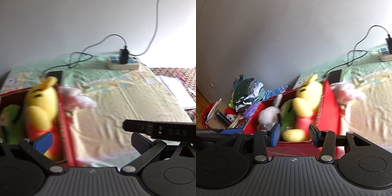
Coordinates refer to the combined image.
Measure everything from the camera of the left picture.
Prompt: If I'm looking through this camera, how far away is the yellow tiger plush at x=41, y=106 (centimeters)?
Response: Approximately 19.5 cm.

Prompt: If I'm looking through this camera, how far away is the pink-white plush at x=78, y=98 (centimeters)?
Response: Approximately 32.9 cm.

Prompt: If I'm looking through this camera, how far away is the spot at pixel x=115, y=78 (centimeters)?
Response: Approximately 53.2 cm.

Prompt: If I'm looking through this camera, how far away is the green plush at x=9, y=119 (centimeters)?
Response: Approximately 20.6 cm.

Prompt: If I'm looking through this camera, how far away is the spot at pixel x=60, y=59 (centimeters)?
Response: Approximately 64.9 cm.

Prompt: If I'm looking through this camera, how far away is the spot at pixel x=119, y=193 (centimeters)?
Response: Approximately 4.1 cm.

